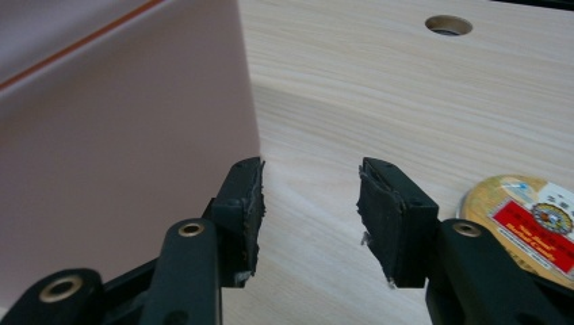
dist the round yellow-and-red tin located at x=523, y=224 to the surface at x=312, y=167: 123 mm.
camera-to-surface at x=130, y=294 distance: 64 mm.
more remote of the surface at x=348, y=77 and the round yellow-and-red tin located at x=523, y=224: The surface at x=348, y=77.
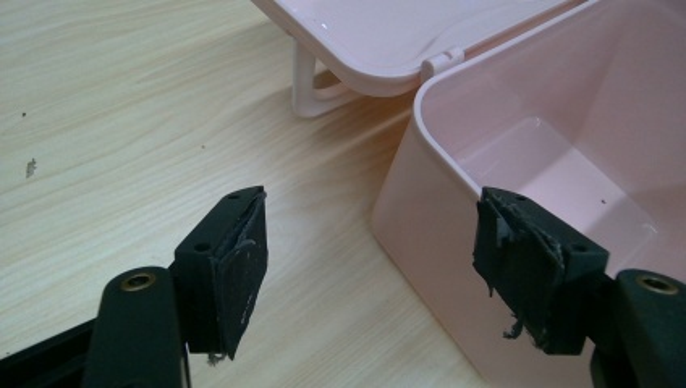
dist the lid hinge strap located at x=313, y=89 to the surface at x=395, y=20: 73 mm.
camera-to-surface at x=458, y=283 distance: 182 mm.
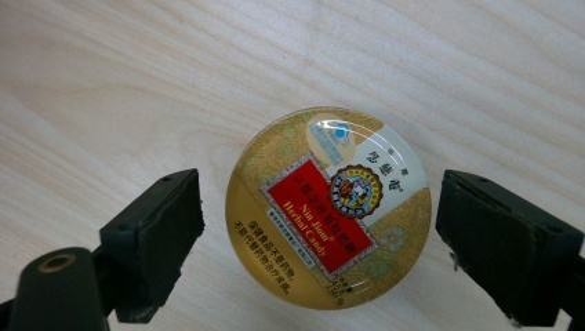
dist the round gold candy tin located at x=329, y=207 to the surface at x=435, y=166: 52 mm.
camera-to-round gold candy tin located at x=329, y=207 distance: 101 mm.
